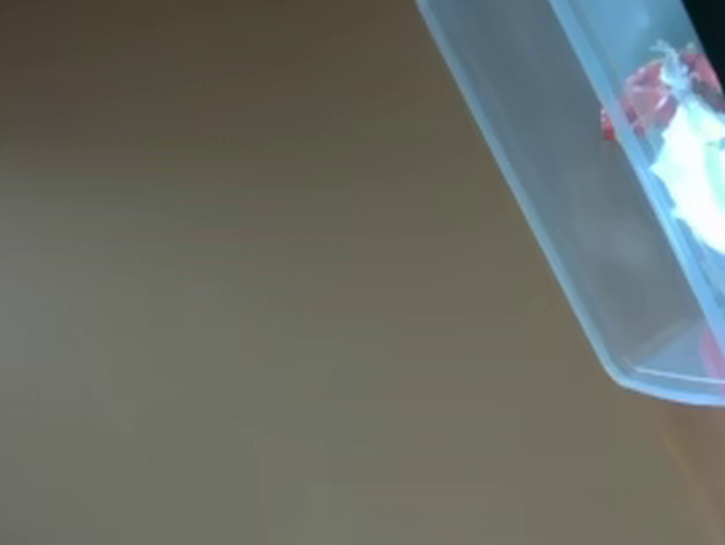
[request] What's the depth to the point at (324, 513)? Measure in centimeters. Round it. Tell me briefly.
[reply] The distance from the camera to the point at (324, 513) is 81 centimeters.
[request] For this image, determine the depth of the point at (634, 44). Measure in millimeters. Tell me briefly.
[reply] The depth of the point at (634, 44) is 525 millimeters.
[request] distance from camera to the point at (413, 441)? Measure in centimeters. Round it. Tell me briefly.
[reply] Measured from the camera, the point at (413, 441) is 83 centimeters away.
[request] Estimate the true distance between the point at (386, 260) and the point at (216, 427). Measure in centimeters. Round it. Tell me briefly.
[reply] The straight-line distance between the point at (386, 260) and the point at (216, 427) is 21 centimeters.
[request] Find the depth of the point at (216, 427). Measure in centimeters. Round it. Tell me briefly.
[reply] The depth of the point at (216, 427) is 80 centimeters.
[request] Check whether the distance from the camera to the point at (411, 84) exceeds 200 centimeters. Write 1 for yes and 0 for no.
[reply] 0
